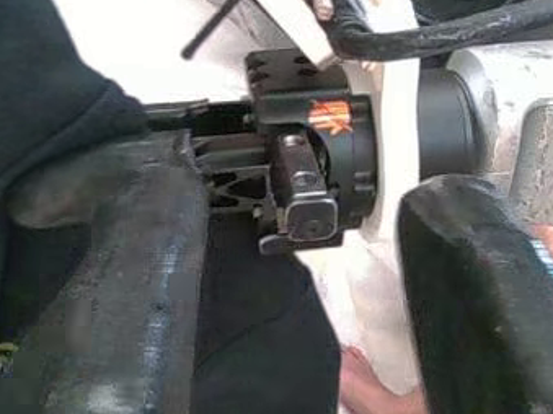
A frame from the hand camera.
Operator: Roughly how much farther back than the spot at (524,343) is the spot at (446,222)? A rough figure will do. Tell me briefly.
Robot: About 2 centimetres further away.
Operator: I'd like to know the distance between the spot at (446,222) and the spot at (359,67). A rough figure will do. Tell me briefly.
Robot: approx 11 centimetres
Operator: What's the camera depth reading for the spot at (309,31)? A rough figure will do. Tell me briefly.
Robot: Depth: 17 centimetres.
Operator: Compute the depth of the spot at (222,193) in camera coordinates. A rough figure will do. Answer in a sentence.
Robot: It's 19 centimetres away.
